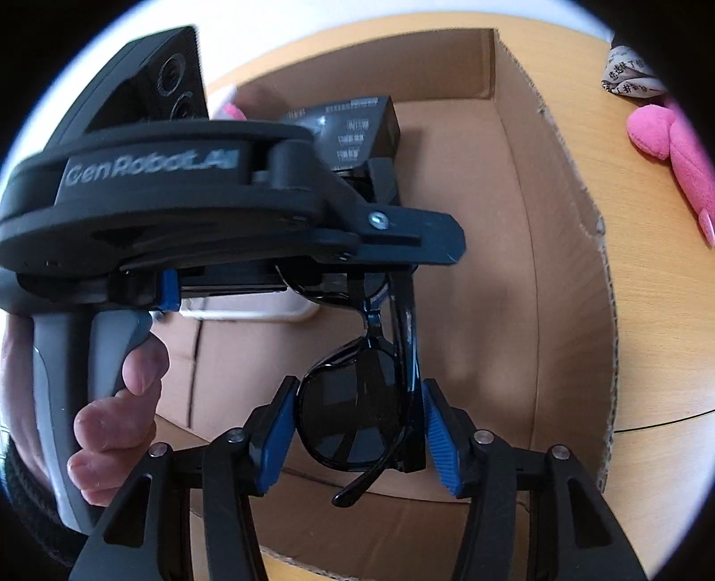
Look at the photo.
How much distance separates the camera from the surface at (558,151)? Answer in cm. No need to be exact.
10 cm
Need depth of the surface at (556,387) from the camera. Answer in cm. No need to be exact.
11 cm
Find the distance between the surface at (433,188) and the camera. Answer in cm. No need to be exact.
19 cm
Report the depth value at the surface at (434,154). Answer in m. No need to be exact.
0.20 m
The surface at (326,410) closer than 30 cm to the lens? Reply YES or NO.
YES
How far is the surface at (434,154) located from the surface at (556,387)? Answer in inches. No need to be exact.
8 in
